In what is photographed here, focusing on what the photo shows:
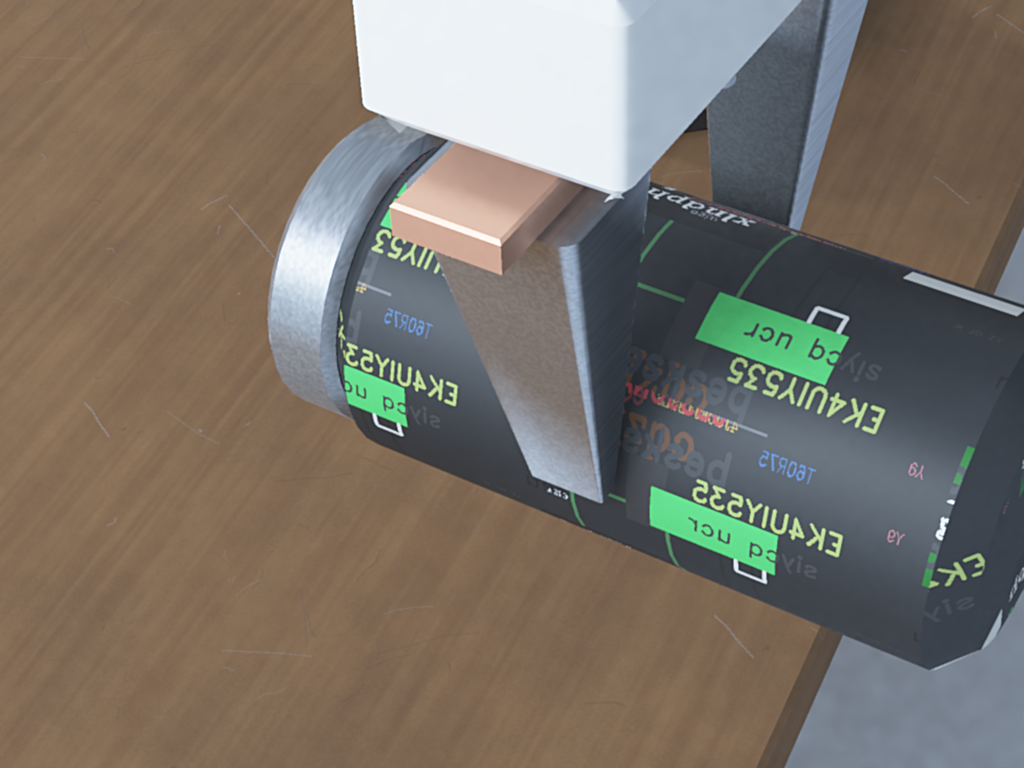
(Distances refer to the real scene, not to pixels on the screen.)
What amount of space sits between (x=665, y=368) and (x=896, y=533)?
0.046 metres

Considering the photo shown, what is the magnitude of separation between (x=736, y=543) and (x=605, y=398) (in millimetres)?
37

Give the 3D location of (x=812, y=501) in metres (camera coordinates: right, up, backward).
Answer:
(0.047, -0.019, -0.337)

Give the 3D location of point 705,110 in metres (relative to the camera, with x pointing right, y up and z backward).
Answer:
(0.067, 0.094, -0.734)

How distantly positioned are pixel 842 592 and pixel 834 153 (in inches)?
16.28

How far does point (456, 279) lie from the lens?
31.3 cm

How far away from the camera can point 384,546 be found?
0.615 meters

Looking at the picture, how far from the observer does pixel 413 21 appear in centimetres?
28.1

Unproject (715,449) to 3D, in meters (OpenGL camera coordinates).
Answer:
(0.033, -0.011, -0.343)

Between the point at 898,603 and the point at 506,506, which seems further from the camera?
the point at 506,506

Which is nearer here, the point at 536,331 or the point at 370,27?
the point at 370,27

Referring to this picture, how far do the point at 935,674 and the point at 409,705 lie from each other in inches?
36.20

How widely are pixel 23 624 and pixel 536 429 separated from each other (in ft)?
0.977

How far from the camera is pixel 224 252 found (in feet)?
2.317

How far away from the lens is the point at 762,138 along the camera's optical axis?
37.6cm

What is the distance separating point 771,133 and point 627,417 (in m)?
0.062

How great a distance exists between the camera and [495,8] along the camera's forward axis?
27.2cm

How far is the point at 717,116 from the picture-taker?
1.242 ft

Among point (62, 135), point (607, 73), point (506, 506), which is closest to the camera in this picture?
point (607, 73)

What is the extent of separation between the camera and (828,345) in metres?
0.339

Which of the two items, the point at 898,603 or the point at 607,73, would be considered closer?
the point at 607,73

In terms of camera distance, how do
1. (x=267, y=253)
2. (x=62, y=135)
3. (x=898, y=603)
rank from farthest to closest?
(x=62, y=135) > (x=267, y=253) > (x=898, y=603)

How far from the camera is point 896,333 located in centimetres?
33.9
